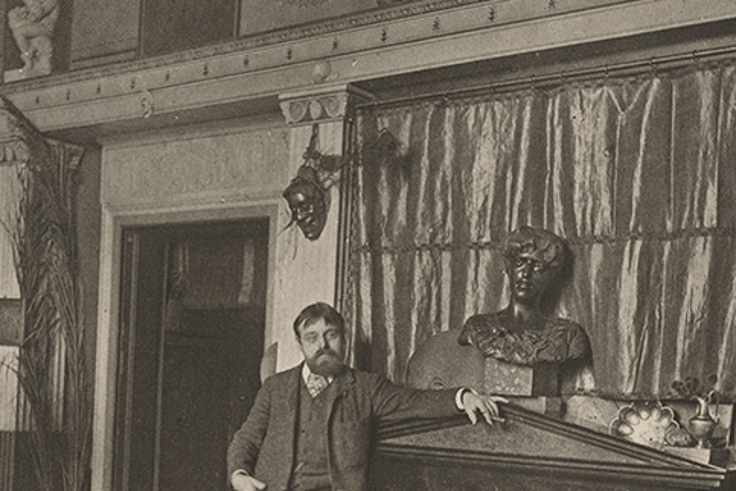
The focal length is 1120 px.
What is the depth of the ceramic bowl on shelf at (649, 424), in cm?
431.2
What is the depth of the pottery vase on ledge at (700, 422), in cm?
412.5
